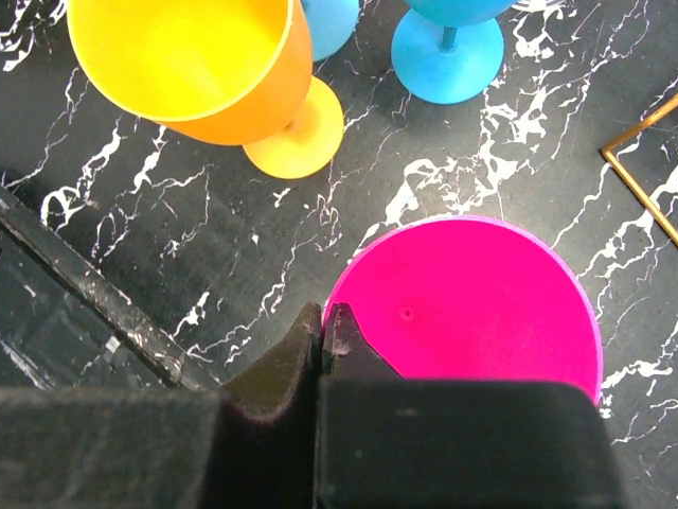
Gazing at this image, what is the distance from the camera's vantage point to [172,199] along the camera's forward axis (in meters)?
0.34

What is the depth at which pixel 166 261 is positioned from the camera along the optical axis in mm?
338

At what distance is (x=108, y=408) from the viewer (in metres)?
0.03

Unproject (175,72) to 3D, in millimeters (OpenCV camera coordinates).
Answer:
(-78, -87, 222)

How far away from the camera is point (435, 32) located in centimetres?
30.9

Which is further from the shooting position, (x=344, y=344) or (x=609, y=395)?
(x=609, y=395)

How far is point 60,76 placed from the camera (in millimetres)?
351

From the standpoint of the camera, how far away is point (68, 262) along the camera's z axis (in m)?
0.35

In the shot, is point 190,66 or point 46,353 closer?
point 190,66

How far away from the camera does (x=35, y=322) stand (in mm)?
355

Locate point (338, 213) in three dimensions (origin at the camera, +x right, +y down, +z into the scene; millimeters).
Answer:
(0, -28, 321)

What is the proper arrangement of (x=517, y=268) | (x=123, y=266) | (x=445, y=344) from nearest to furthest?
(x=517, y=268), (x=445, y=344), (x=123, y=266)

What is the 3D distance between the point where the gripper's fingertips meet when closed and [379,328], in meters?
0.04

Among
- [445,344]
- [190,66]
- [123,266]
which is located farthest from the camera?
[123,266]

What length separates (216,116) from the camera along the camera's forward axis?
164 millimetres

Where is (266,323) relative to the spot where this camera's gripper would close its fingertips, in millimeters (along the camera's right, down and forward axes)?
(-47, 30, 178)

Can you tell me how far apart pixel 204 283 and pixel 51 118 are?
0.17 m

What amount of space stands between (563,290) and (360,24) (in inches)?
10.11

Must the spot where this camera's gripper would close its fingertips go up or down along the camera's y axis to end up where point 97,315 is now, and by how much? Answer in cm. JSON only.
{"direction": "down", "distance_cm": 2.7}

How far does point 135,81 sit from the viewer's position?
19.1cm

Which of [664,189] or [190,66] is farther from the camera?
[664,189]

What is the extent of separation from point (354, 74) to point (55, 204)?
9.59 inches

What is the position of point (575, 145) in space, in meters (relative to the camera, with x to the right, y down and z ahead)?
(0.157, -0.072, 0.299)

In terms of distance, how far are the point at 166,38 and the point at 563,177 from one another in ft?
0.82

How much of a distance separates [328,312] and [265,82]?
0.09m

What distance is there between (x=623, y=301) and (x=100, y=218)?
373 millimetres

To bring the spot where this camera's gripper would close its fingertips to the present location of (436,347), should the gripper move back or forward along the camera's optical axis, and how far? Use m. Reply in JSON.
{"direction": "forward", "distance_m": 0.036}
